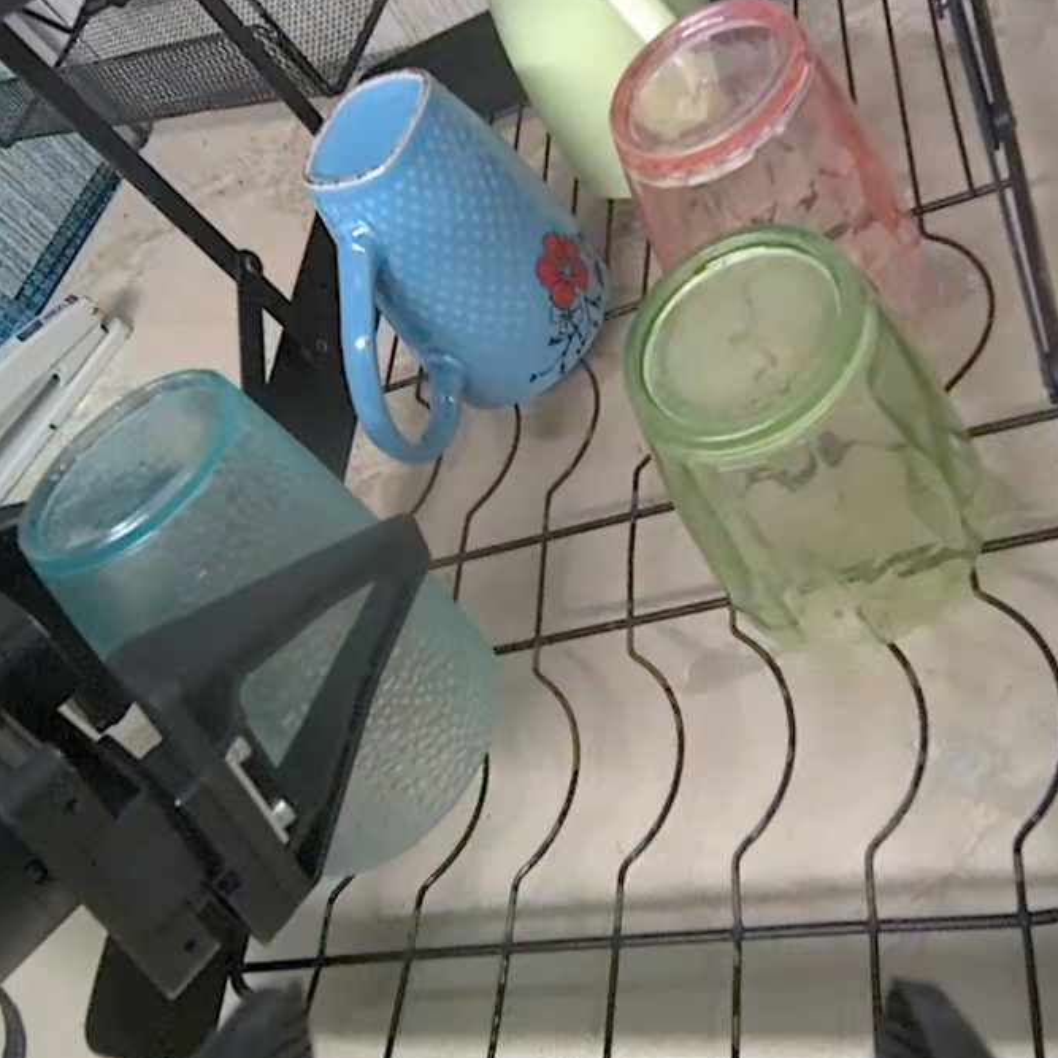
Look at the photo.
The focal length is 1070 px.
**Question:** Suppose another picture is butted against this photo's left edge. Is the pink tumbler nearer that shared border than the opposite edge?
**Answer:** no

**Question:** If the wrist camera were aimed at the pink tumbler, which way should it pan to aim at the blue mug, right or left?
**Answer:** left

